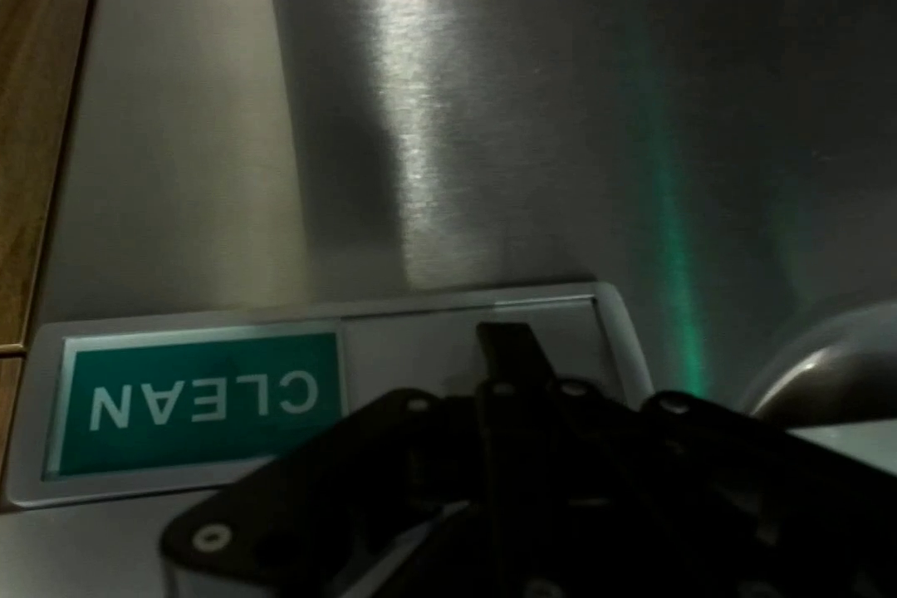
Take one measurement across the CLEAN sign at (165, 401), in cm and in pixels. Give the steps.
True size ≈ 7.8 cm
Endpoints: (58, 409), (342, 389)
Apparent size = sqrt((342 - 58)^2 + (409 - 389)^2) = 285 px
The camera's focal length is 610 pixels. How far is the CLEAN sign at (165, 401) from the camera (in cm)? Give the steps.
Distance from the camera = focal length * true size / apparent size = 610 * 7.8 / 285 = 16.7 cm
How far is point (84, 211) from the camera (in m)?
0.202
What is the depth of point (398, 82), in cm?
24.4
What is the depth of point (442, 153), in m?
0.226
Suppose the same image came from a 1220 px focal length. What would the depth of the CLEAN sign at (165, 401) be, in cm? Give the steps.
Distance from the camera = focal length * true size / apparent size = 1220 * 7.8 / 285 = 33.4 cm
